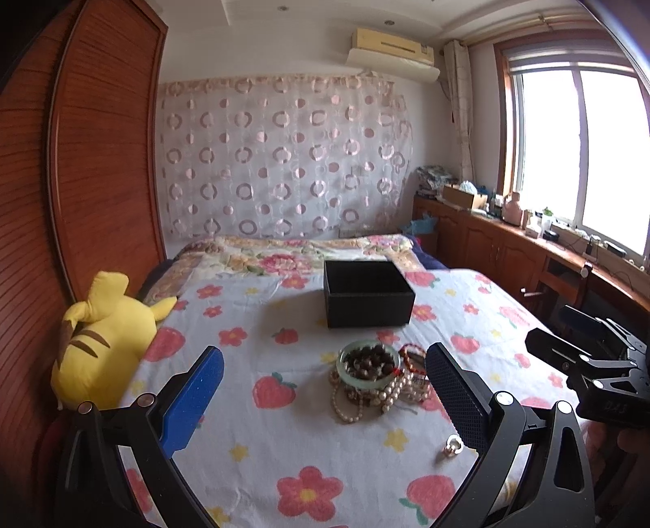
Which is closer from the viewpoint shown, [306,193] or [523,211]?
[523,211]

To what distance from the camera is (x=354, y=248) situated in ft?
4.830

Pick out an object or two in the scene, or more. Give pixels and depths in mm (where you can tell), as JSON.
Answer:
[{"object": "yellow plush toy", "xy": [100, 341]}, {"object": "wooden wardrobe", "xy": [102, 163]}, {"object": "pale green bangle", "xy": [368, 368]}, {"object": "open black box", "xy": [368, 299], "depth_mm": 342}, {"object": "gold ring", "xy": [452, 447]}, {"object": "pearl strand", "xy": [388, 399]}]

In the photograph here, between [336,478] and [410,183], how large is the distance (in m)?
2.472

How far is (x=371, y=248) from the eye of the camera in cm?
146.1

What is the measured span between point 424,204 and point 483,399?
7.757 ft

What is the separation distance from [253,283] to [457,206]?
1819mm

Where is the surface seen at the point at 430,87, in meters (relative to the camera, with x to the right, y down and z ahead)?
(1.061, -1.895, 1.816)

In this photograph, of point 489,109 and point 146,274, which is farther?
point 489,109

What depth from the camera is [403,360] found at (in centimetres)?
30.1

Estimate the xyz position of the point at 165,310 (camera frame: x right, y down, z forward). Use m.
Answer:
(-0.491, 0.104, 0.652)

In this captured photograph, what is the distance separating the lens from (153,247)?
107.9cm

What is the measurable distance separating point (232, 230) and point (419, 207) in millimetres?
1757

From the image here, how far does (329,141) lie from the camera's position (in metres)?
1.941

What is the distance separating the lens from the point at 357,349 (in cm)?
28.7

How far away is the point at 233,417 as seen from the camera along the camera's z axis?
218 millimetres

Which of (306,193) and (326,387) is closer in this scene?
(326,387)

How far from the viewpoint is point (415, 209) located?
2313mm
